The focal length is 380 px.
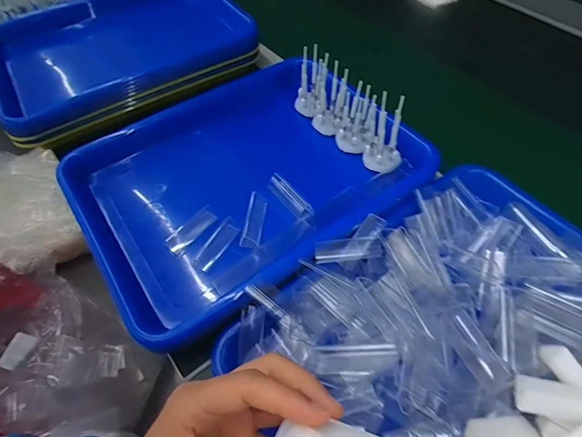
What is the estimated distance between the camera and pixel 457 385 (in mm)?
267

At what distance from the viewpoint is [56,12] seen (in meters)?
0.45

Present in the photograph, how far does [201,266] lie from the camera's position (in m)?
0.34

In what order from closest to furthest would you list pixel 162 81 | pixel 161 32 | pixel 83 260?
pixel 162 81 → pixel 161 32 → pixel 83 260

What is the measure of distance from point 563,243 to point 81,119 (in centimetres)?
49.6

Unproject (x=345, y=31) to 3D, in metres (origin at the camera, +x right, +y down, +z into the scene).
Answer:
(0.226, -0.776, 1.577)

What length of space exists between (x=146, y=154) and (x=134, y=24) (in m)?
0.30

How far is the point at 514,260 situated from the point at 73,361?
0.76 meters

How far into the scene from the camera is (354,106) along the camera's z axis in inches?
16.01

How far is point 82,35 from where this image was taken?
1.730ft

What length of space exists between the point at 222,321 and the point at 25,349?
580 mm

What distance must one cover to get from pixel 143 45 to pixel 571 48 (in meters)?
0.65

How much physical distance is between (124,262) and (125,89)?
0.653 feet

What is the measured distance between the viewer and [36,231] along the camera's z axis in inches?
35.18

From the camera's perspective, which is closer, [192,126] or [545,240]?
[545,240]

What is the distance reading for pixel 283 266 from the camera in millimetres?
321

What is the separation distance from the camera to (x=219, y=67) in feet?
1.60

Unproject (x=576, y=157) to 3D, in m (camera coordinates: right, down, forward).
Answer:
(0.433, -0.092, 0.574)

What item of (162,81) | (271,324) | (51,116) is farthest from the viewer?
(162,81)

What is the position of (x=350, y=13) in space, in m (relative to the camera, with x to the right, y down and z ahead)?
(0.245, -0.846, 1.568)

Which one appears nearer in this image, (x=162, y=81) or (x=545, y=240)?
(x=545, y=240)

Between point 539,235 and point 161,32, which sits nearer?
point 539,235

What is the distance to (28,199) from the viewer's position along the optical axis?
93.5 centimetres
